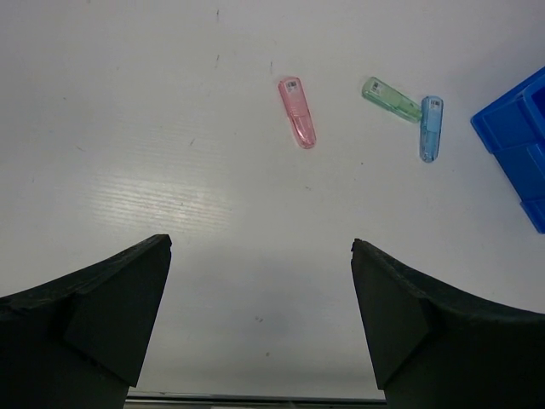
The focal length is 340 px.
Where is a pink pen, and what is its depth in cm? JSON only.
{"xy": [298, 112], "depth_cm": 39.1}
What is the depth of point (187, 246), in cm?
36.5
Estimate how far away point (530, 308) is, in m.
0.443
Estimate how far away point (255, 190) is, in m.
0.384
